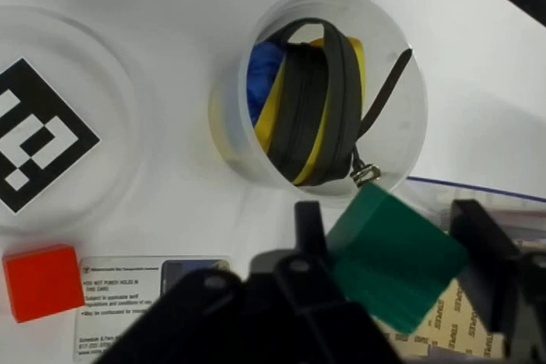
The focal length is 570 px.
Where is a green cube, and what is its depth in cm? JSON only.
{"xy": [398, 260], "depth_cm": 14.9}
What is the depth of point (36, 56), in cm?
28.8
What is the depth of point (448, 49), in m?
0.437
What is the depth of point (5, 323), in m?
0.273
